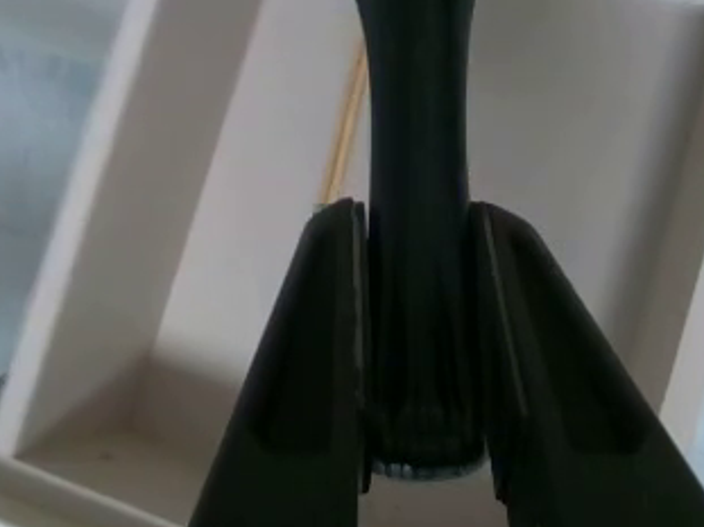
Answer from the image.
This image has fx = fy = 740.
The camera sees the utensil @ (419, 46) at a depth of 0.132 metres.
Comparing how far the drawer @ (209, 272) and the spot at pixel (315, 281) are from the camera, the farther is the drawer @ (209, 272).
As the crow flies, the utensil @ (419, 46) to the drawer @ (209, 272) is 0.427 metres.
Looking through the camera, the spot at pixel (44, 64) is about 0.969 metres away.
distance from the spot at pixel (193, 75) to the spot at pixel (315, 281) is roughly 0.399 metres
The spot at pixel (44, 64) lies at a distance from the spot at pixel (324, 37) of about 0.593 metres.
